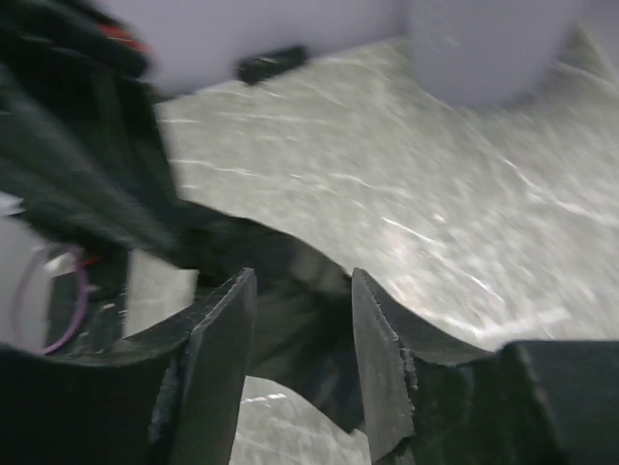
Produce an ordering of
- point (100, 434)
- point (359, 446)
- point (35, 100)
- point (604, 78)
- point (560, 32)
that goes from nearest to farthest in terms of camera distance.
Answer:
point (100, 434) → point (35, 100) → point (359, 446) → point (560, 32) → point (604, 78)

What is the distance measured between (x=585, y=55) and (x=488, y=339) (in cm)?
43.3

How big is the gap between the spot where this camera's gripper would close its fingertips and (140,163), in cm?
7.8

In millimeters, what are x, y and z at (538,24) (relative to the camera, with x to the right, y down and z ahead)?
(245, -227, 416)

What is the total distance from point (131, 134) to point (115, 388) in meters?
0.13

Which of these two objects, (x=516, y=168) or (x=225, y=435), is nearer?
(x=225, y=435)

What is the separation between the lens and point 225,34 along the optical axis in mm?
624

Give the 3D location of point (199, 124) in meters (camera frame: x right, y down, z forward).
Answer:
(-0.196, -0.177, 0.635)

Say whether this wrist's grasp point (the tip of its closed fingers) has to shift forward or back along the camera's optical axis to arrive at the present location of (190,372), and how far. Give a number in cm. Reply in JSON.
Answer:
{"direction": "back", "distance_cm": 7.7}

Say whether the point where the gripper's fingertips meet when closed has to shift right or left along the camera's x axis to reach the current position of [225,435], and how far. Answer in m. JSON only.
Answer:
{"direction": "left", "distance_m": 0.019}

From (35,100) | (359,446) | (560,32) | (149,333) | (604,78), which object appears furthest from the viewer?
(604,78)

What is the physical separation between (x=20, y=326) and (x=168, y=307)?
231mm

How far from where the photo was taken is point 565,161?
476mm

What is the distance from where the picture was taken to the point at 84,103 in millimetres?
140

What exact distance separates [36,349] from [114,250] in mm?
166

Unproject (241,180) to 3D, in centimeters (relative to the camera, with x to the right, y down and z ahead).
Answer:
(-11.2, -7.4, 56.8)

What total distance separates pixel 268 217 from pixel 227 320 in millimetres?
435

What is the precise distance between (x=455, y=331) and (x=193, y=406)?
397mm

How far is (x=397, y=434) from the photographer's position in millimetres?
68

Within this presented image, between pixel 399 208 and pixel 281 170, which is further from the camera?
pixel 281 170

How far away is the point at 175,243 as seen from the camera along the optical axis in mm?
141

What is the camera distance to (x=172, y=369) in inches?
2.54

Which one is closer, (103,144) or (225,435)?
(225,435)

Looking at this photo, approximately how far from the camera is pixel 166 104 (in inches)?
26.50

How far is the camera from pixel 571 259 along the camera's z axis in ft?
1.40

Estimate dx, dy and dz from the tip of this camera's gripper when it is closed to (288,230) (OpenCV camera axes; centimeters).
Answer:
(-3.2, -1.9, 36.8)

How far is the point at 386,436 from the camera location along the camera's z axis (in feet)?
0.25
